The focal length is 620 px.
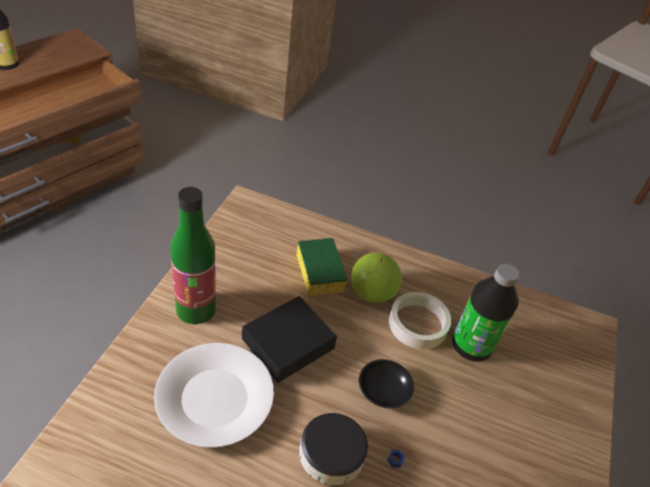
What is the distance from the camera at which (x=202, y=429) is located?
2.637 feet

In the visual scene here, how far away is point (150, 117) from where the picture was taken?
7.885ft

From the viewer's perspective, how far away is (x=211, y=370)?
870 millimetres

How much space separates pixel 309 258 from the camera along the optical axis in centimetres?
100.1

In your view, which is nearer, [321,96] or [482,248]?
[482,248]

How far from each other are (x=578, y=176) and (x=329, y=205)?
1.036 m

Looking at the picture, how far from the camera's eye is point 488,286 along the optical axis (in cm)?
85.8

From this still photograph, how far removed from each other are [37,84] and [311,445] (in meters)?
1.497

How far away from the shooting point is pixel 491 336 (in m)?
0.891

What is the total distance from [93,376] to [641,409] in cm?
151.0

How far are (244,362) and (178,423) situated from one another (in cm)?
12.3

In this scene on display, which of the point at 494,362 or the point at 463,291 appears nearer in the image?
the point at 494,362

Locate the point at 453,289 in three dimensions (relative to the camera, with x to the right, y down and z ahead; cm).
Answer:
(21.3, 7.7, 103.5)

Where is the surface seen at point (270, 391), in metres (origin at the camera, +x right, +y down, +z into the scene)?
(-0.073, 0.200, 0.842)

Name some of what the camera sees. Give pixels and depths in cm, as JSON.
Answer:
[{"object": "bottle", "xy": [486, 315], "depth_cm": 86.3}, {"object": "sponge", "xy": [321, 267], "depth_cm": 99.1}, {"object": "plate", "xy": [213, 395], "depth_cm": 84.4}]

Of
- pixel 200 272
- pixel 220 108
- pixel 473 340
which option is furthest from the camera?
pixel 220 108

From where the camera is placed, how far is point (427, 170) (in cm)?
237.0

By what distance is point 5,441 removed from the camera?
1460 mm
